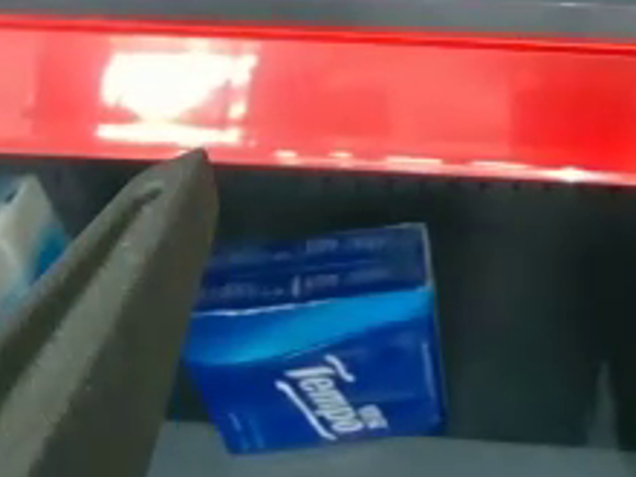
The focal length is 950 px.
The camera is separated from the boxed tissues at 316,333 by 56cm.
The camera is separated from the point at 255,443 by 65cm.
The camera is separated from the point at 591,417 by 63cm.
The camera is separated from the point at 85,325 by 10cm.
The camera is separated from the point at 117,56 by 28cm.
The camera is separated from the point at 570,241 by 71cm.
